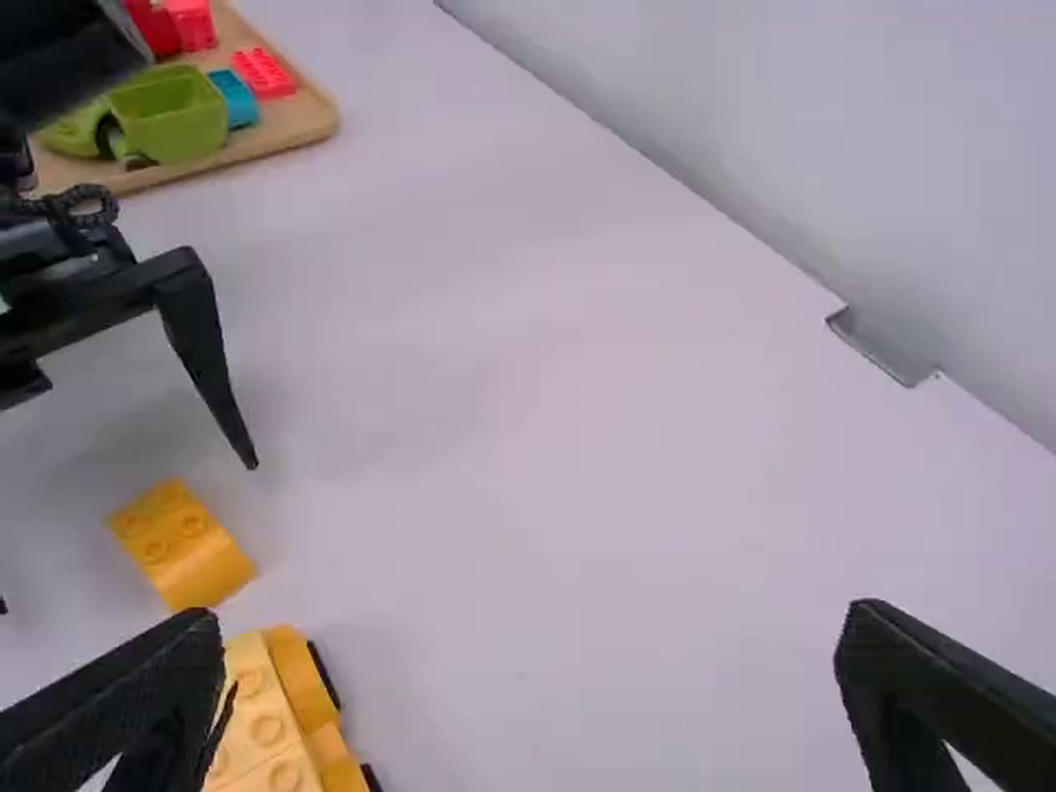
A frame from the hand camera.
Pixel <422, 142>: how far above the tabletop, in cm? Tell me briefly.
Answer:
It's 0.0 centimeters up.
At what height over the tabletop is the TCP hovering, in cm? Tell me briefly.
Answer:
The tips are 16.7 centimeters up.
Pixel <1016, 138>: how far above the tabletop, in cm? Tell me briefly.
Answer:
It's 11.8 centimeters up.
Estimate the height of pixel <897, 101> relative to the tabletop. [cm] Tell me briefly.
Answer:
Its height is 10.8 centimeters.
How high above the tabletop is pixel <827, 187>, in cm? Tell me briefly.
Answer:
Its height is 4.4 centimeters.
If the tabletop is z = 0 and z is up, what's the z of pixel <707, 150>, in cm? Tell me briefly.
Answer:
Its height is 1.9 centimeters.
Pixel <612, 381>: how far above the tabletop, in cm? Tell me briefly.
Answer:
It's 0.0 centimeters up.
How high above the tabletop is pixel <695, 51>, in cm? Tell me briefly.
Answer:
It's 7.6 centimeters up.
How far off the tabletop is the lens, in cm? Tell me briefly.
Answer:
The camera is at 26.2 centimeters.
